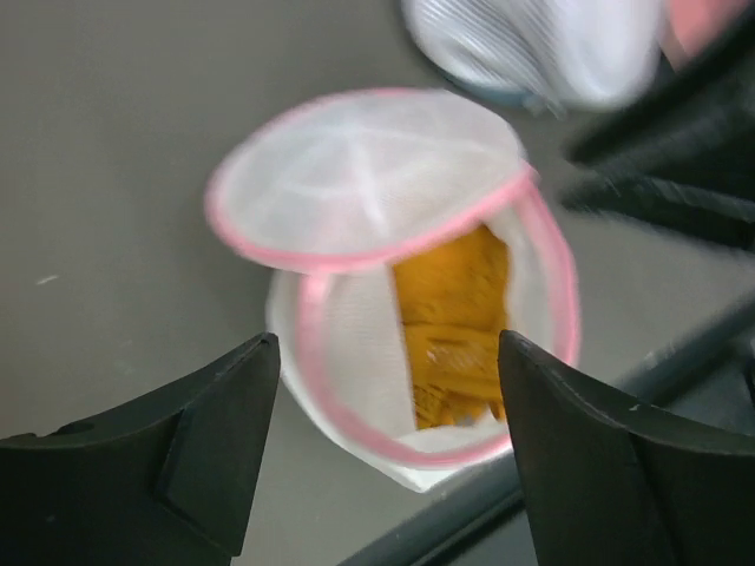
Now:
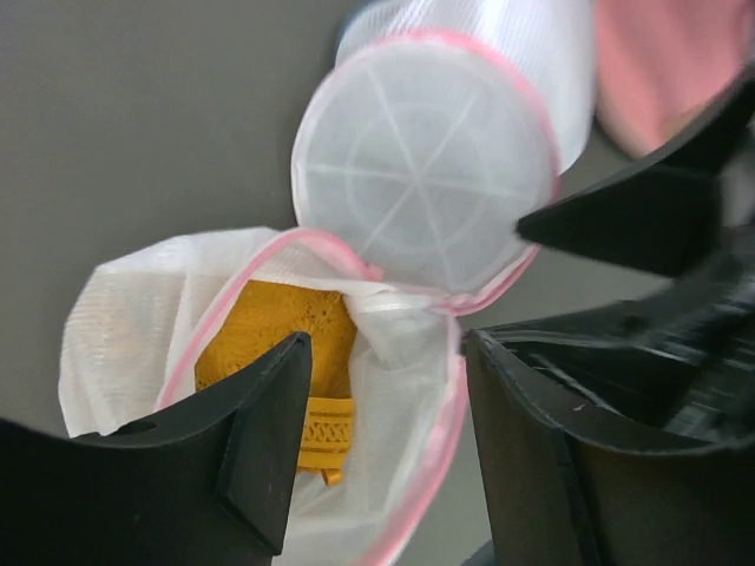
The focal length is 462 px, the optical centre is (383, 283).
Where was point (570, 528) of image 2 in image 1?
on the gripper
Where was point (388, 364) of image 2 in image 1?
moved
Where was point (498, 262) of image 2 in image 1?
moved
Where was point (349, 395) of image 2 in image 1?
moved
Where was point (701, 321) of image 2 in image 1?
moved
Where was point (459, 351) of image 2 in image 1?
moved
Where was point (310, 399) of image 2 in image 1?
moved
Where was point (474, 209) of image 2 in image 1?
moved
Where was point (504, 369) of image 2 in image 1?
on the gripper
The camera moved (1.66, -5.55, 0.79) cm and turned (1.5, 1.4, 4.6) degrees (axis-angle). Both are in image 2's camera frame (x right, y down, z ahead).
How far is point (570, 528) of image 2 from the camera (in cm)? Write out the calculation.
Match in image 1: it moves with the camera, so can't triangulate
Depth by eye: about 6.5 cm
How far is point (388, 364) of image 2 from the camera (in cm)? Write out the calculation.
Match in image 1: it moved, so can't triangulate
Depth by eye: about 23.4 cm
